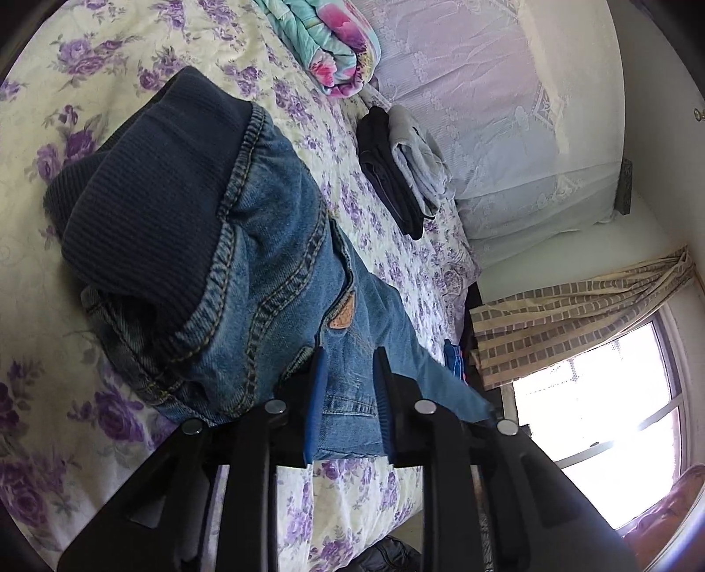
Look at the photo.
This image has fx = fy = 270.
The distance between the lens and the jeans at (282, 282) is 9.3 centimeters.
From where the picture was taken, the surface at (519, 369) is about 93.9 centimeters away.
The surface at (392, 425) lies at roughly 7.6 centimeters from the camera.
